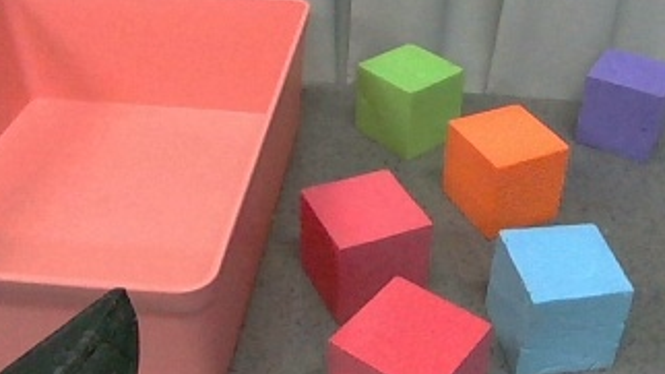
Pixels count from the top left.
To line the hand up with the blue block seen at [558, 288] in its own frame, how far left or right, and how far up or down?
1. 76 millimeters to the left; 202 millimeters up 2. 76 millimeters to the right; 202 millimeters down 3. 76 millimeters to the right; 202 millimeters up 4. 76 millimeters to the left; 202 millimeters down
2

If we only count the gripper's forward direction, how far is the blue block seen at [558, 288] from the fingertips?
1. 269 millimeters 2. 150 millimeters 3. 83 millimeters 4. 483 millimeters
1

